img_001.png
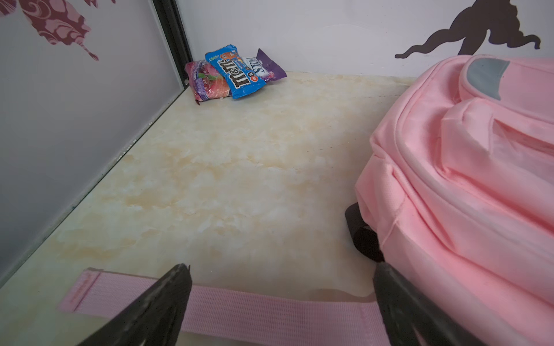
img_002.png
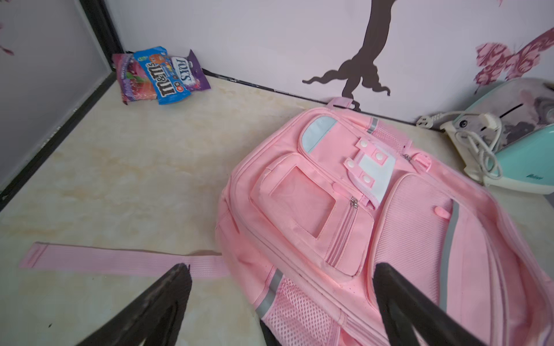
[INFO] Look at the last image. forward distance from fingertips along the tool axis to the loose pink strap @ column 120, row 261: 10.6 centimetres.
